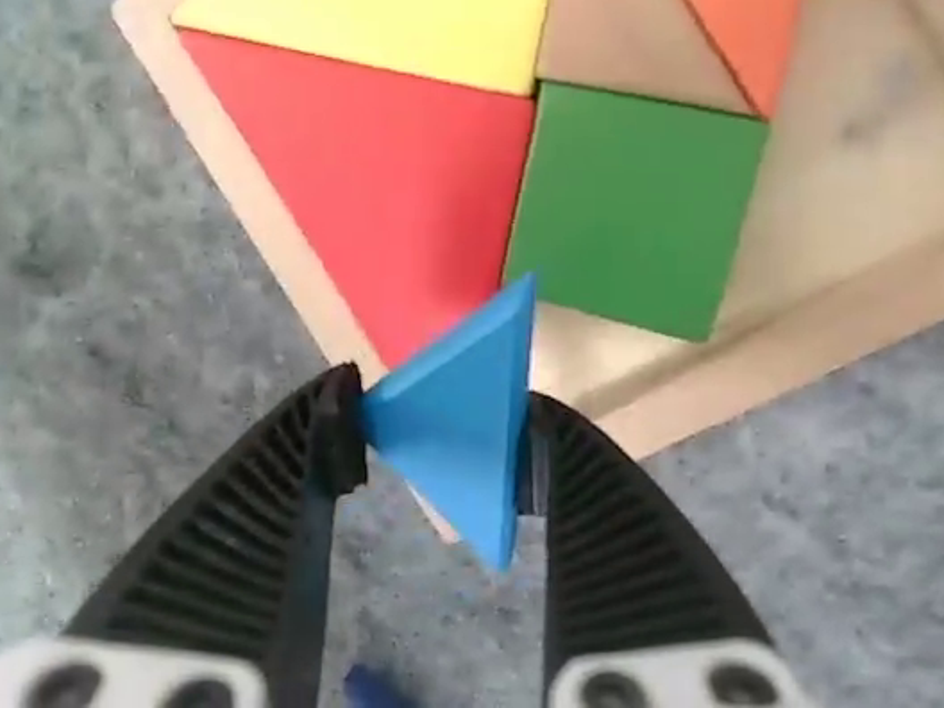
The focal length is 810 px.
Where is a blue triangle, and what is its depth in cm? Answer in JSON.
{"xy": [460, 424], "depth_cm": 12.0}
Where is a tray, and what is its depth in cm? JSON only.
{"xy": [263, 206], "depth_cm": 18.1}
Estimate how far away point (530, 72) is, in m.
0.153
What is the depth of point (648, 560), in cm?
9.2
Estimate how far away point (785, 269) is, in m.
0.152
